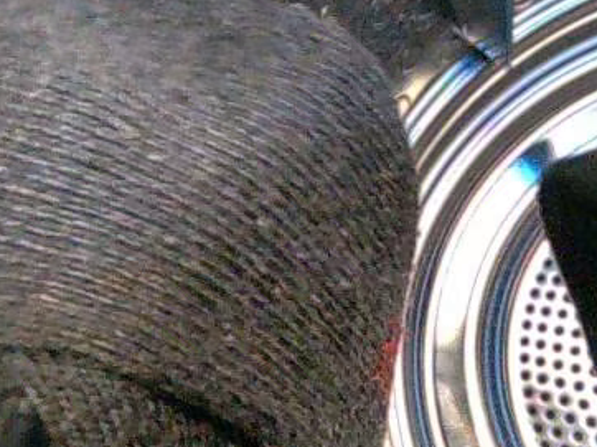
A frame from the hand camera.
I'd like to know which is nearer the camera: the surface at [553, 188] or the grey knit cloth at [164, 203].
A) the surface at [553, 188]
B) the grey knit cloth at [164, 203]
B
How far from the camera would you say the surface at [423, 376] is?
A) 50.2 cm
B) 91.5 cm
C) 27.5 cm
A
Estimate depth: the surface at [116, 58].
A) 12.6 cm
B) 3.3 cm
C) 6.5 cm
C
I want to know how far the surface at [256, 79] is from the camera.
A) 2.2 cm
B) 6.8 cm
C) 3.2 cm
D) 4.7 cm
B
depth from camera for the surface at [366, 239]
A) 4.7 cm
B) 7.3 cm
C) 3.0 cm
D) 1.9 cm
B
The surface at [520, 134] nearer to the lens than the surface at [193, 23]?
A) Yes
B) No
B
